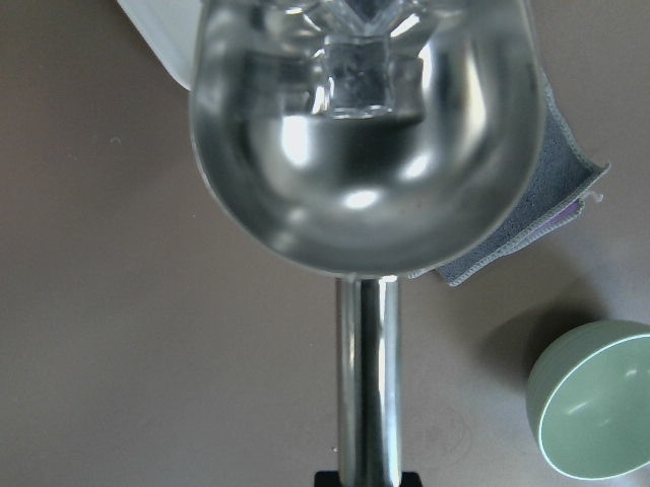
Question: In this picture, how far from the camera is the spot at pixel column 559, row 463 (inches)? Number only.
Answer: 14.1

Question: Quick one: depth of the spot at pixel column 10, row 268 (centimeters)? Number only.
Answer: 30.1

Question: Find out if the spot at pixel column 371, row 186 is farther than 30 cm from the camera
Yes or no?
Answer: no

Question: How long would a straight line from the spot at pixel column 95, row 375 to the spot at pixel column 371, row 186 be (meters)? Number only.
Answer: 0.303

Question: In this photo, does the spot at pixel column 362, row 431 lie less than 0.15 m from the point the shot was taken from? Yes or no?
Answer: yes

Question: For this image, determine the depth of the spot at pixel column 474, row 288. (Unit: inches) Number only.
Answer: 13.9

